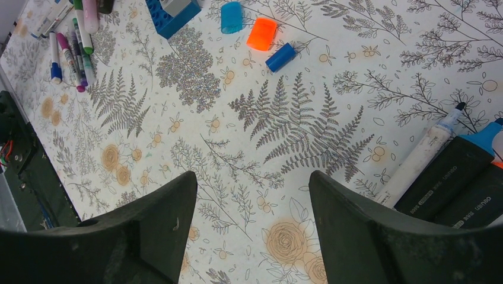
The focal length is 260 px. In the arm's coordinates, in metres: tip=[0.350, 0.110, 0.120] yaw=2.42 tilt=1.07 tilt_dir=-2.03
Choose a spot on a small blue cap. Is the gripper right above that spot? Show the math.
Small blue cap: pixel (283, 55)
Where the gripper would land: (304, 177)
Error right in the image ≈ -0.015 m
Error up in the image ≈ 0.124 m
Image right, in the arm's axes = (cos(yaw), sin(yaw)) = (cos(2.42), sin(2.42)) = (-0.751, 0.661)
Image up, in the arm's axes = (-sin(yaw), cos(yaw)) = (-0.661, -0.751)
Move = error right × image right + error up × image up = -0.015 × (-0.751, 0.661) + 0.124 × (-0.661, -0.751) = (-0.071, -0.103) m
Goal = tip + move = (0.350, 0.110) + (-0.071, -0.103) = (0.279, 0.007) m
Length of the move = √((-0.071)² + (-0.103)²) = 0.125 m
Lined up (within 0.02 m)? 0.125 ≥ 0.02, so no
